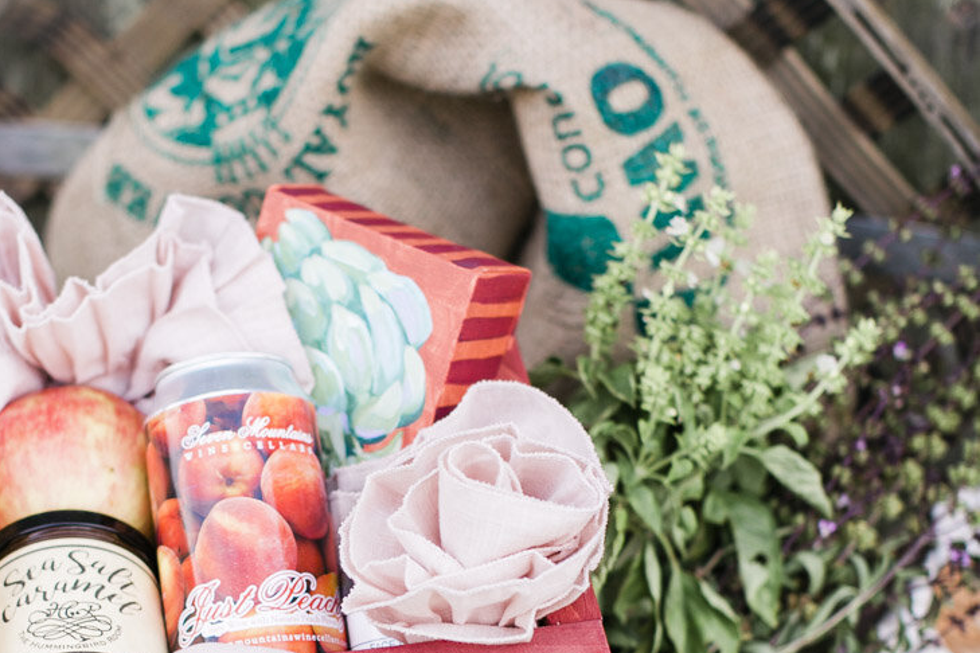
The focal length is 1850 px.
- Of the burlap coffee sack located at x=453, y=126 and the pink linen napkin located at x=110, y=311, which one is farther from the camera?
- The burlap coffee sack
